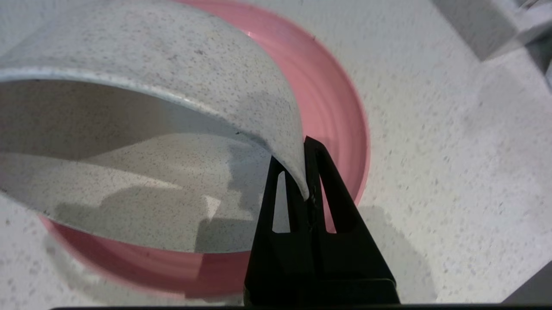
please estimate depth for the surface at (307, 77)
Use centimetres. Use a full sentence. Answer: The surface at (307, 77) sits 22.0 centimetres from the camera.
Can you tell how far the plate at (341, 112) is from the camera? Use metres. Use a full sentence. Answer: The camera sees the plate at (341, 112) at a depth of 0.207 metres.
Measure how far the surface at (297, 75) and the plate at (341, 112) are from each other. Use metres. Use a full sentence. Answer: A straight line from the surface at (297, 75) to the plate at (341, 112) would be 0.047 metres long.
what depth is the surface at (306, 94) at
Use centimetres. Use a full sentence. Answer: The camera sees the surface at (306, 94) at a depth of 21.7 centimetres.
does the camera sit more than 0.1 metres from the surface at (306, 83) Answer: yes
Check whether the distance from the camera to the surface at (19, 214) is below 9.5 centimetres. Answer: no
